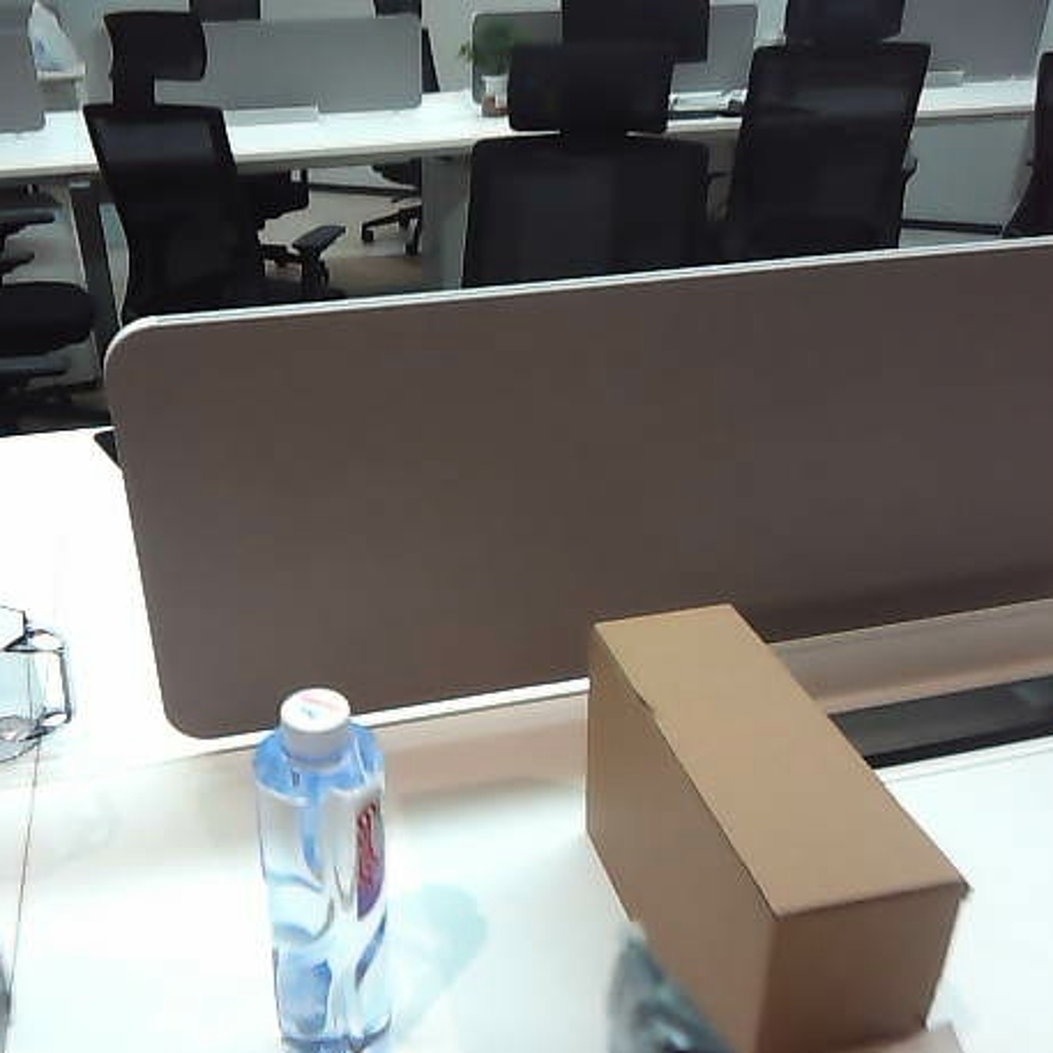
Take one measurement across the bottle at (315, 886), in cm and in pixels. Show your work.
Physical size ~ 5.6 cm
Endpoints: (268, 889), (383, 884)
Size in the image = sqrt((383 - 268)**2 + (889 - 884)**2) = 115 px
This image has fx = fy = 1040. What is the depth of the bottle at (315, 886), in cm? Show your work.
Depth = focal length * physical size / size in the image = 1040 * 5.6 / 115 = 50.6 cm
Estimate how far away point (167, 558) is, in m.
0.714
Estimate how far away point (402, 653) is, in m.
0.799
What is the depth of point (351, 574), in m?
0.753
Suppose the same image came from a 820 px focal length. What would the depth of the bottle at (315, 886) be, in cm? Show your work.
Depth = focal length * physical size / size in the image = 820 * 5.6 / 115 = 39.9 cm
